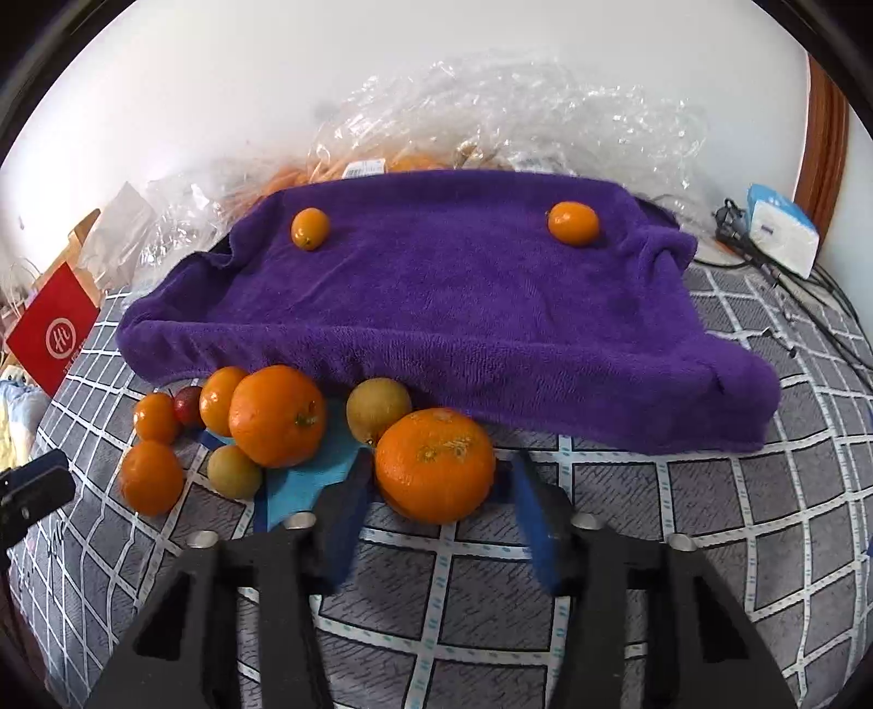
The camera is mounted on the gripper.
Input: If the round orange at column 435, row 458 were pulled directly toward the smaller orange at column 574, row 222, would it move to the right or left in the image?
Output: right
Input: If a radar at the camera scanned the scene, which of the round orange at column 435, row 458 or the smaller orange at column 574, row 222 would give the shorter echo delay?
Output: the round orange
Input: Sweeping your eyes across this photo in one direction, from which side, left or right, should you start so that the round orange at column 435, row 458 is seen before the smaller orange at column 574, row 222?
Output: left
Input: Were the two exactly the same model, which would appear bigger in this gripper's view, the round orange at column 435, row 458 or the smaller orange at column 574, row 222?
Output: the round orange
